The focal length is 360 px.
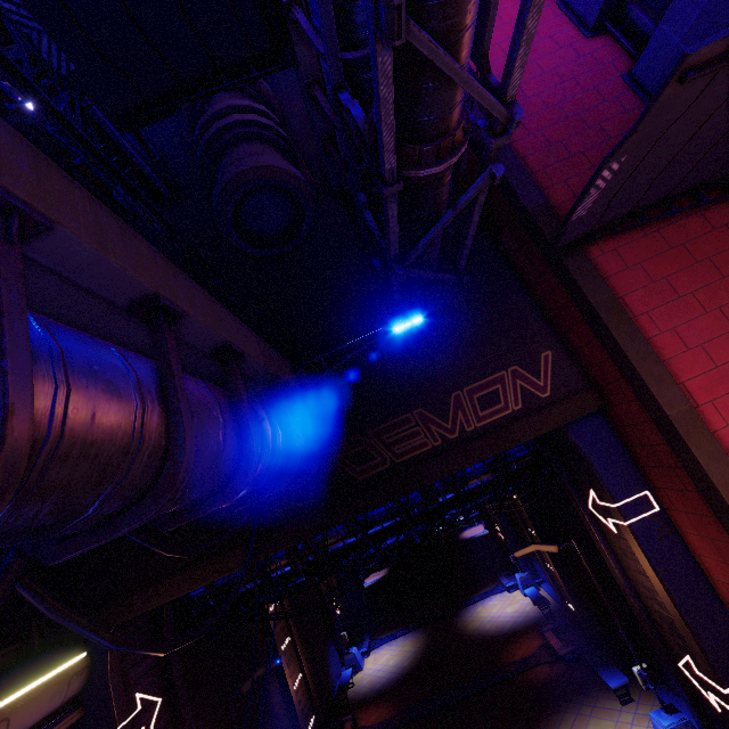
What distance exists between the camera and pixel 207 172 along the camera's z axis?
1011 cm

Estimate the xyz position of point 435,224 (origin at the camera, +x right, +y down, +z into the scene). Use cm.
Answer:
(144, -282, 736)

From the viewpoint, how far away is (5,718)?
22.8ft

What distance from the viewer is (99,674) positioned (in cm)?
875

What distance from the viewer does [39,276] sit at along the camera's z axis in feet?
9.39

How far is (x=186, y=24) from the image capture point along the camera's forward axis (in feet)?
23.2

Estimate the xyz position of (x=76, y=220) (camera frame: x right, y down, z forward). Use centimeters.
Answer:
(-212, -106, 269)

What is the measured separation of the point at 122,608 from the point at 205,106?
1426 centimetres

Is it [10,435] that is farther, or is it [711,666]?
[711,666]

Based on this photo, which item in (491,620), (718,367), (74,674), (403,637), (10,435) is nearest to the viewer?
(10,435)

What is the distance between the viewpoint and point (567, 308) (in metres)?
8.61

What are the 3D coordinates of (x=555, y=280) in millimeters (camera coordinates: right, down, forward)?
(4515, -1981, 8625)

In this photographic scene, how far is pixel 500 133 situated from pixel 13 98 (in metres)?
6.04

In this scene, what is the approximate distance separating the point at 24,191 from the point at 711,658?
12922 mm

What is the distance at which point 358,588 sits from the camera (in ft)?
115

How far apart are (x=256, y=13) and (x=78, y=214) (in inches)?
291

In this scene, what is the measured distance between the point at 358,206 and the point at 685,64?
6.53 meters

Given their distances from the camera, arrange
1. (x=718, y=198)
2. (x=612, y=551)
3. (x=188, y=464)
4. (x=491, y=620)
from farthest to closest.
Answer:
1. (x=491, y=620)
2. (x=612, y=551)
3. (x=718, y=198)
4. (x=188, y=464)

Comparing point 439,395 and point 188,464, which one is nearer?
point 188,464

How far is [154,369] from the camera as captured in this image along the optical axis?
3553 millimetres

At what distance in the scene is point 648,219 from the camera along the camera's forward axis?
7555mm

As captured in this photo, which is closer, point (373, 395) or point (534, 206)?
point (534, 206)

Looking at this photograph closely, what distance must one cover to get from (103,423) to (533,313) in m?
9.75
